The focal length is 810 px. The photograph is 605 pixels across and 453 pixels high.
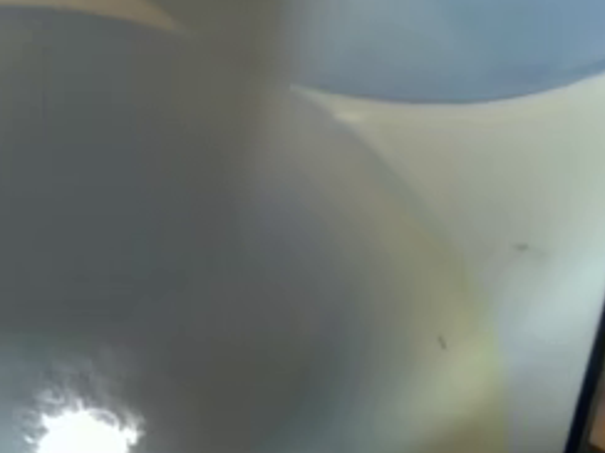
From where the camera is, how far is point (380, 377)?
0.087 metres

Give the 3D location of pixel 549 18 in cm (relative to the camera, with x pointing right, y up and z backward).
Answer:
(2.1, 1.8, -7.6)

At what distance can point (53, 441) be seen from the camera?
8.3 cm

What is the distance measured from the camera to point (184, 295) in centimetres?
8.0

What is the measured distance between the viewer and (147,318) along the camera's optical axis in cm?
8.0

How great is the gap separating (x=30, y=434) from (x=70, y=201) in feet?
0.089

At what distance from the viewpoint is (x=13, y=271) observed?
0.076 m

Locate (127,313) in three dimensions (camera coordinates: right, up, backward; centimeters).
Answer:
(-1.8, -0.9, -7.9)

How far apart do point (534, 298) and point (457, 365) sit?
0.010 meters

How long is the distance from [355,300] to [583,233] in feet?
0.075

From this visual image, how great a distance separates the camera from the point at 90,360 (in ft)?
0.264

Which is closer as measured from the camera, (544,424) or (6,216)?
(6,216)

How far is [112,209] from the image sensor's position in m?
0.075

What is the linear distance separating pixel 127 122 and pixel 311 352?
30 millimetres

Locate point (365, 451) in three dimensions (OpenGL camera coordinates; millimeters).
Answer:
(6, -24, -90)

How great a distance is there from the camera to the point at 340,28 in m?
0.073

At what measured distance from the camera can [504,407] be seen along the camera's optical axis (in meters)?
0.092

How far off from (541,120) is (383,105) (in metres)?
0.015
